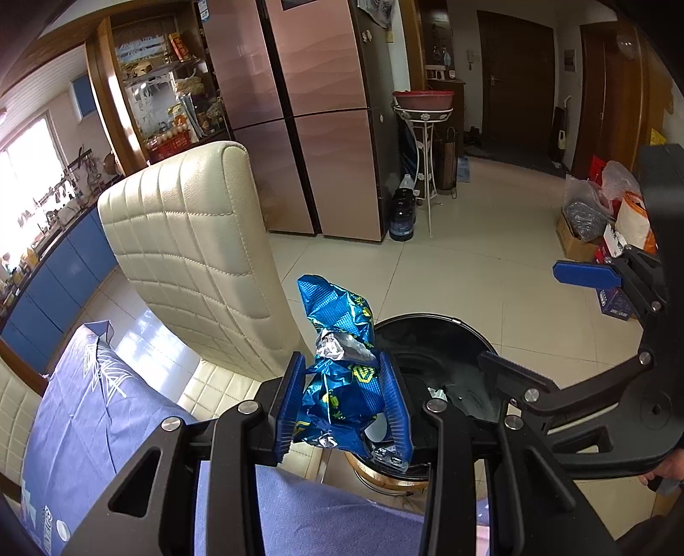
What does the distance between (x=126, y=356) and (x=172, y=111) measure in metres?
1.685

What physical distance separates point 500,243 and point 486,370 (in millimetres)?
1618

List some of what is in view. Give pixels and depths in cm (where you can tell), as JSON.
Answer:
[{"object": "crumpled blue snack bag", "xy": [340, 342], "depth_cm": 11.2}, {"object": "black trash bin", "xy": [432, 334], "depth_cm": 36.8}, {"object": "blue-clothed table", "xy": [86, 428]}, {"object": "cream padded chair", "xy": [193, 260], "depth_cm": 28.4}, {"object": "metal plant stand", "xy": [423, 140], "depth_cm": 128.5}]

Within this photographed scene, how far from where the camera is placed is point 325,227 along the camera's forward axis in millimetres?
1594

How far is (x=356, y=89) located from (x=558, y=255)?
60.87 inches

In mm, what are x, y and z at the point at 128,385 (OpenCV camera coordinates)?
(-301, 133, 261)

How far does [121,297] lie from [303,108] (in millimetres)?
2146

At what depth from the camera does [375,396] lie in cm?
10.2

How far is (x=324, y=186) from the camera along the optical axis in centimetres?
136.3

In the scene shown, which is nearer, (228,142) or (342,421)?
(342,421)

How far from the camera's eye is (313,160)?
125.5 cm

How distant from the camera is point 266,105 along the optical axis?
42.11 inches

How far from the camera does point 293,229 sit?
67.36 inches

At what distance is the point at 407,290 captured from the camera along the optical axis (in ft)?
4.224

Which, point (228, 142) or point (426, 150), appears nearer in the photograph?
point (228, 142)

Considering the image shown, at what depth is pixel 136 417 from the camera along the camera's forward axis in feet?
0.737

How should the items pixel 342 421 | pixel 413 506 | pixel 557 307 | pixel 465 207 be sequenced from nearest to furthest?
pixel 342 421 < pixel 413 506 < pixel 557 307 < pixel 465 207

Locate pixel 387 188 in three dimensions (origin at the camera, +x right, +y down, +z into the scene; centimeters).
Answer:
(25.6, -58.1, 140.3)
